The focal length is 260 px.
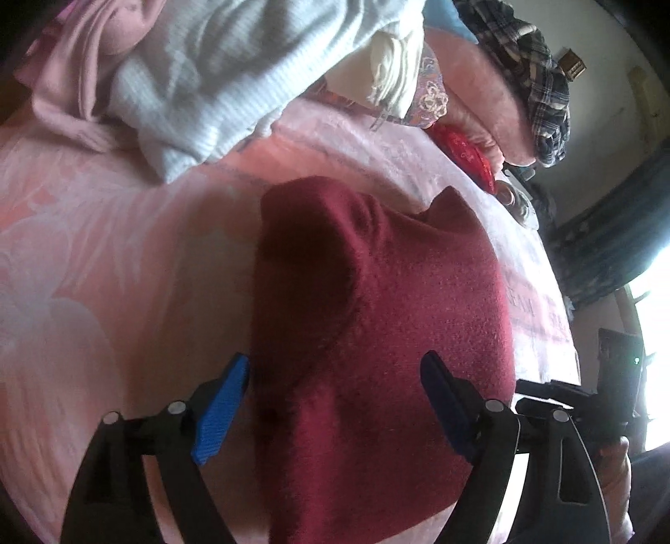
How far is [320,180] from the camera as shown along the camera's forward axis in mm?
182

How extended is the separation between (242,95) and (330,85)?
175 millimetres

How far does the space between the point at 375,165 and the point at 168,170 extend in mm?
268

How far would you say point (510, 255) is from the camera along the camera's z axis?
483 mm

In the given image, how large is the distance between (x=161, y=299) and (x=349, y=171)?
254 mm

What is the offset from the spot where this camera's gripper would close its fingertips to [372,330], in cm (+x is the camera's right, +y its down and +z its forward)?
(2.1, -1.1, 0.6)

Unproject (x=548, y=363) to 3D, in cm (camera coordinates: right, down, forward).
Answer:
(46.5, 16.8, 39.7)

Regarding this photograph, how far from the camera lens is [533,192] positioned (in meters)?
1.567

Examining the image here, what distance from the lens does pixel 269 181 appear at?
0.234 meters

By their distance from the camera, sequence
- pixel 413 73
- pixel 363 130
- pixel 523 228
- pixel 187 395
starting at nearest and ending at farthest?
1. pixel 187 395
2. pixel 413 73
3. pixel 363 130
4. pixel 523 228

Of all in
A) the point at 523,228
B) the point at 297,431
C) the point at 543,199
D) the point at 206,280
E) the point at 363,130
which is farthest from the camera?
the point at 543,199

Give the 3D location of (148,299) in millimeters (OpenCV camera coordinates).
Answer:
(-127, 9, 142)

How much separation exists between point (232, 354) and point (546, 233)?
2779mm

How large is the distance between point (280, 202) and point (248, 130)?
119 millimetres

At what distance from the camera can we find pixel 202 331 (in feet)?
0.503

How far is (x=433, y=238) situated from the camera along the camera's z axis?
199mm

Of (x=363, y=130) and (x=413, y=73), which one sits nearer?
(x=413, y=73)

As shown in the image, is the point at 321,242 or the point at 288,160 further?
the point at 288,160

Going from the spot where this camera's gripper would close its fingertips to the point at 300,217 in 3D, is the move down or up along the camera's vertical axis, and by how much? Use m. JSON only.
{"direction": "up", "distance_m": 0.081}

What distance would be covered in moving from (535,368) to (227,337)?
496 mm

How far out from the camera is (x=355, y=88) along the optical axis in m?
0.250

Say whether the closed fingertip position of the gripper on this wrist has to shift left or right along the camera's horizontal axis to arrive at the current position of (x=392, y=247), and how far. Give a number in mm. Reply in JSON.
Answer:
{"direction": "right", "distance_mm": 41}

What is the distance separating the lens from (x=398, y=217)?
0.662 feet

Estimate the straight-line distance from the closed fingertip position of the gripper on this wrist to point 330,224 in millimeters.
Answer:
79

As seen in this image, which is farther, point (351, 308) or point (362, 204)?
point (362, 204)

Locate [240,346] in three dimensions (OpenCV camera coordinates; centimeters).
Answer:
(-6.3, 4.0, 16.1)

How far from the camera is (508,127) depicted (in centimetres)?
53.0
